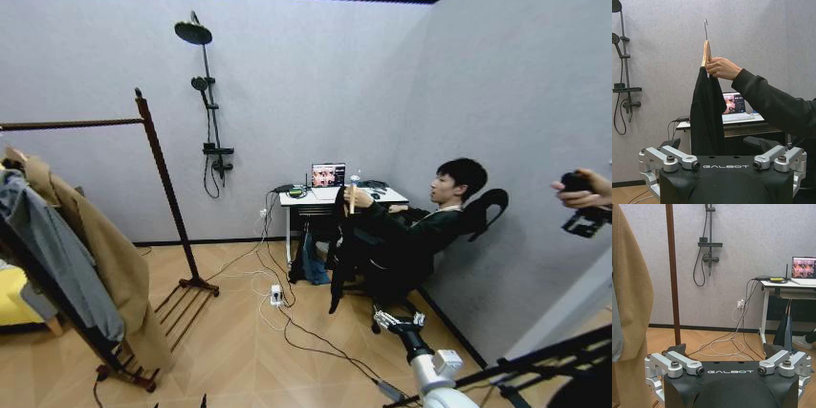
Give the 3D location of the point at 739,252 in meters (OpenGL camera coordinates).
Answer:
(0.303, 0.626, -1.962)

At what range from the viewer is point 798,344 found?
190.5 centimetres

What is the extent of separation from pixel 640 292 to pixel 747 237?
1566 mm

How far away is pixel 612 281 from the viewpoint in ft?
1.943

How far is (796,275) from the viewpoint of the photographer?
1.754m

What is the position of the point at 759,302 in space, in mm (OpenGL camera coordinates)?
(571, 40, -2099)

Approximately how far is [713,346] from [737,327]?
49.0cm

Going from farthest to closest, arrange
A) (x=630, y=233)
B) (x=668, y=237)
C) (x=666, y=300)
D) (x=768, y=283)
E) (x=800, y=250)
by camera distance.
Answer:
(x=666, y=300) → (x=800, y=250) → (x=768, y=283) → (x=668, y=237) → (x=630, y=233)

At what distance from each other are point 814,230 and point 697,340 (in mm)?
1815

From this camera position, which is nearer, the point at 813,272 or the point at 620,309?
the point at 620,309

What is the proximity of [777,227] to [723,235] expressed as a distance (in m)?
0.608

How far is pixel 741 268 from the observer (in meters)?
2.012

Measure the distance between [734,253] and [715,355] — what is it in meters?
1.179

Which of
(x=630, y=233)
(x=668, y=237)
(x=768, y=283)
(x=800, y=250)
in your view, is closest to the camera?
(x=630, y=233)

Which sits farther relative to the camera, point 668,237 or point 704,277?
point 704,277

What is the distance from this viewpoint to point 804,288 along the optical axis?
1.506 meters

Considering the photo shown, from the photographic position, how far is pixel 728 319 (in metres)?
2.214

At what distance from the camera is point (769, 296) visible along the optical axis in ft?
6.183

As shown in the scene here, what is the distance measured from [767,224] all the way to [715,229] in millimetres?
580

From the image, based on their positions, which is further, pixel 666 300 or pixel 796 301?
pixel 666 300

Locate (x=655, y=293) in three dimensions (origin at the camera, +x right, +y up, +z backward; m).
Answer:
(-0.760, 0.159, -2.206)

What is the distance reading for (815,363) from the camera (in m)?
1.593

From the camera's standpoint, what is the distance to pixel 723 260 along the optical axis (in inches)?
79.10
